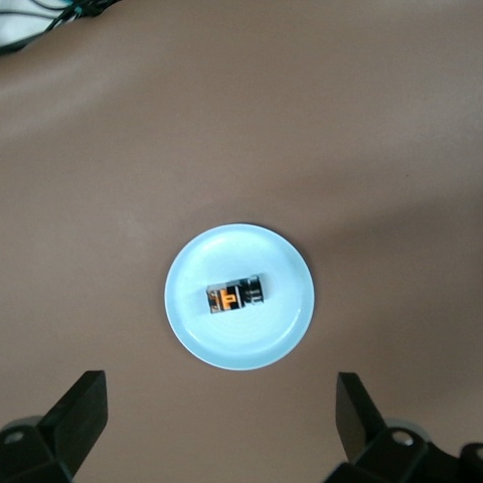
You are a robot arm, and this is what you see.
Query: Quick sanity check: is the light-blue plate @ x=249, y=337 closer than 70 centimetres to the end effector tips?
Result: yep
